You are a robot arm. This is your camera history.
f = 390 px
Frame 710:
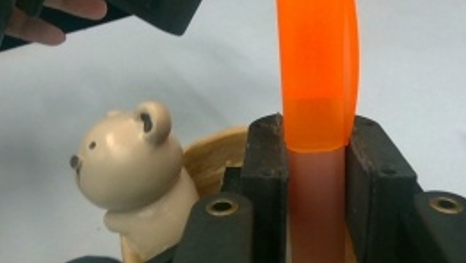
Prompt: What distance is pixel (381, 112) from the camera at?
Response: The image puts pixel (381, 112) at a depth of 9.8 in.

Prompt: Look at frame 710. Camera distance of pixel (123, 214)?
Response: The range from the camera to pixel (123, 214) is 3.9 in.

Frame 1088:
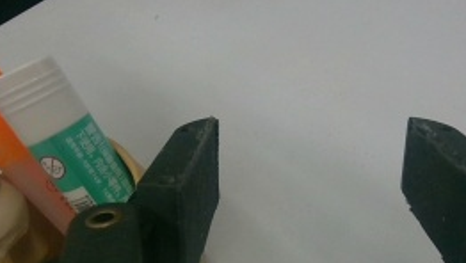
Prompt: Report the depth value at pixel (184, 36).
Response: From the viewpoint of this photo, pixel (184, 36) is 14.0 in away.

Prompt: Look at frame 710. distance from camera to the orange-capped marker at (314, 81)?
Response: The orange-capped marker at (314, 81) lies at roughly 3.1 in from the camera.

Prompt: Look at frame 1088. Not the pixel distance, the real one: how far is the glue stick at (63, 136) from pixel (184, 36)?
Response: Pixel (184, 36) lies at a distance from the glue stick at (63, 136) of about 8.9 in.

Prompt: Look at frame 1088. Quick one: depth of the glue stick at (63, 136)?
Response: The range from the camera to the glue stick at (63, 136) is 5.8 in.

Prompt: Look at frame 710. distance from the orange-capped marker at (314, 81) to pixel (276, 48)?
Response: The orange-capped marker at (314, 81) and pixel (276, 48) are 10.8 in apart.

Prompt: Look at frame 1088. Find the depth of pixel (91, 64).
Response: In camera coordinates, pixel (91, 64) has a depth of 14.5 in.

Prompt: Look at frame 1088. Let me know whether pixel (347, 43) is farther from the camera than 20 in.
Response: no

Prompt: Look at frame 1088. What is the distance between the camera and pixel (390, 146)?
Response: The depth at pixel (390, 146) is 8.5 in.

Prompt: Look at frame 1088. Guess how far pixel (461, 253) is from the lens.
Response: The camera sees pixel (461, 253) at a depth of 2.4 in.

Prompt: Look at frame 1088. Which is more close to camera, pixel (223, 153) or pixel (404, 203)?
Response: Checking pixel (223, 153) against pixel (404, 203), the one with less depth is pixel (404, 203).

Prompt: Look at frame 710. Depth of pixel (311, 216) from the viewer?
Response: Pixel (311, 216) is at a depth of 3.3 in.

